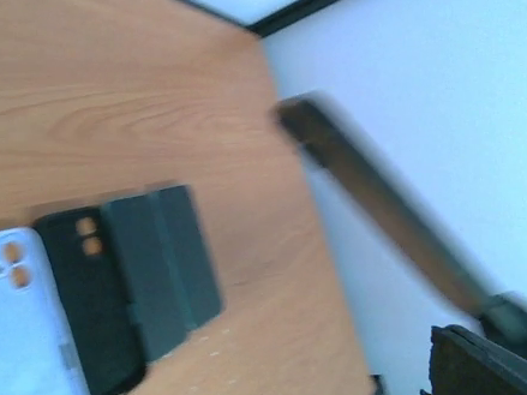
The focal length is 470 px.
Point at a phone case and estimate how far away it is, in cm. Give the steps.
Location: (93, 287)
Edges: (65, 212), (126, 392)
Span in pixels = √((126 - 65)² + (392 - 212)²) = 190 px
Physical span ≈ 15.1 cm
Depth = focal length × physical span / span in pixels = 470 × 15.1 / 190 = 37.4 cm
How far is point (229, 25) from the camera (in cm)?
80.4
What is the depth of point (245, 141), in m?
0.72
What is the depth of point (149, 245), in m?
0.44
